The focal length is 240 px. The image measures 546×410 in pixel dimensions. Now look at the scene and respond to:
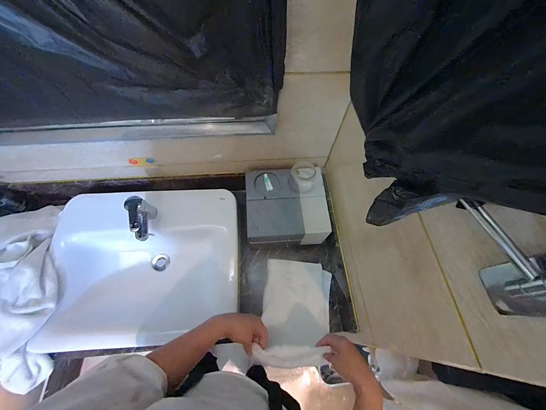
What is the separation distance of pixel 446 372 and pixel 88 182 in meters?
1.161

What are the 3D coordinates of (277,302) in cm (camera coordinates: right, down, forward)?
(1.4, 29.5, 71.7)

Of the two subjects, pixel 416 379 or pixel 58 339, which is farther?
pixel 416 379

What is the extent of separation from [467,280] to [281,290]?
51.9cm

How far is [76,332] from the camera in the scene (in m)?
0.636

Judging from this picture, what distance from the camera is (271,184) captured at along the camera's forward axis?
30.18 inches

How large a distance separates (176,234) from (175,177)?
19.8 centimetres

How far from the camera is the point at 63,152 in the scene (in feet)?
2.141

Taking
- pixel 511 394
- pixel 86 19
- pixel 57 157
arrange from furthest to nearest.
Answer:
pixel 57 157
pixel 511 394
pixel 86 19

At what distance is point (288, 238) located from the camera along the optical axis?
729mm

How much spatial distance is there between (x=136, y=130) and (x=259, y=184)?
364 millimetres

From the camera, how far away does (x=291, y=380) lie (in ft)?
3.913

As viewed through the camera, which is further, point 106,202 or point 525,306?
point 106,202

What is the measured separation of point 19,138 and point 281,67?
0.671 meters

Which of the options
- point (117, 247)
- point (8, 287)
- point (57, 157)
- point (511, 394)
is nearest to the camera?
point (511, 394)

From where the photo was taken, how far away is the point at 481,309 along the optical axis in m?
0.273

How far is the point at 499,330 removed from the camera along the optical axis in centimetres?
25.3

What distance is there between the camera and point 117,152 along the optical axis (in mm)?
665

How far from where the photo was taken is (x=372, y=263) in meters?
0.545

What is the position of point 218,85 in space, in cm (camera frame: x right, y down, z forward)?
(-11.3, -24.7, 49.1)

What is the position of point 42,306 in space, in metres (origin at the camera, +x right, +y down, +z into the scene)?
(-0.581, 0.255, 0.596)

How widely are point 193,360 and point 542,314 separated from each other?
47.1 centimetres

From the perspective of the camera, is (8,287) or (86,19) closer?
(86,19)
